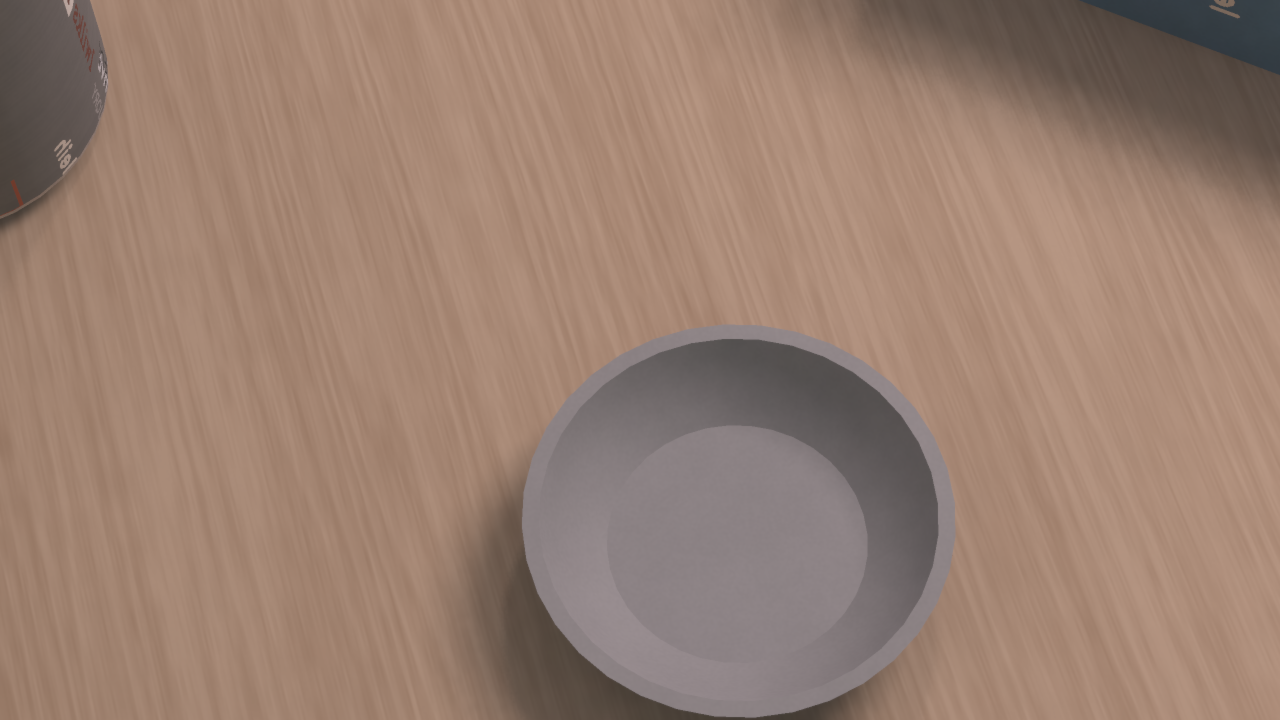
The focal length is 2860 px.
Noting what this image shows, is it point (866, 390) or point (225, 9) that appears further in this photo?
point (225, 9)

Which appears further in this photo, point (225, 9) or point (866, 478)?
point (225, 9)

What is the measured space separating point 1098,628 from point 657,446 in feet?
0.283

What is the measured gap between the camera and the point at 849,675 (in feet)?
1.613

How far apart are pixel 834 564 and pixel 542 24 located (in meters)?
0.133

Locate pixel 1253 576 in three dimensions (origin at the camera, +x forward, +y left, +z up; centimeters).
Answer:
(51.7, -11.1, -3.9)

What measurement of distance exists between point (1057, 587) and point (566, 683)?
9.0 cm

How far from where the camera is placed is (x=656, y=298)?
0.545m

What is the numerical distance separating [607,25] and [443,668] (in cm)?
14.1

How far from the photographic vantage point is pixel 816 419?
0.525m

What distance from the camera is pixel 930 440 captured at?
513mm

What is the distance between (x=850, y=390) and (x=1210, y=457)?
0.068 m

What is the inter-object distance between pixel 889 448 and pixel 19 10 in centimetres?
17.4

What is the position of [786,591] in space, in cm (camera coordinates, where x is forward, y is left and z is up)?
(51.2, -2.6, -4.1)

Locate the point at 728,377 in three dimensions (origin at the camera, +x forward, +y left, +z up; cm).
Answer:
(52.6, -1.6, -0.3)

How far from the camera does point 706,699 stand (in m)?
0.490

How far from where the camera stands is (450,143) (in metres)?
0.562

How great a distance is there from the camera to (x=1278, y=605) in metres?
0.514

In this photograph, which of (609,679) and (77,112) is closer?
(609,679)

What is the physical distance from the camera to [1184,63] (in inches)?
22.41

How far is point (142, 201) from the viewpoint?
0.557 meters
